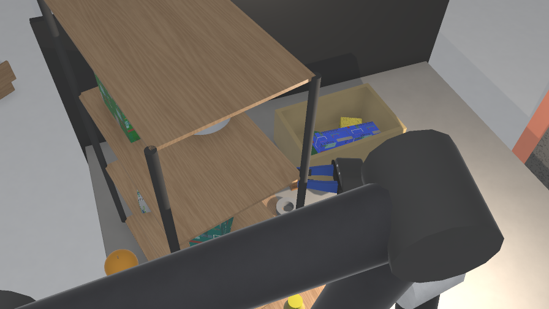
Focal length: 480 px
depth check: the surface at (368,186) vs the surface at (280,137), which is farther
The surface at (280,137).
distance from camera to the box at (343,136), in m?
About 1.31 metres.
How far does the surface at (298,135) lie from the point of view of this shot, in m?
About 1.42 metres.
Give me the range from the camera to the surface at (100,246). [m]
About 1.86 metres.
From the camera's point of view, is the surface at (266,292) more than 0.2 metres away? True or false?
True.
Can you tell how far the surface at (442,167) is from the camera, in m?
About 0.39 metres.
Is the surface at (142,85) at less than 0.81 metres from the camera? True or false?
True.
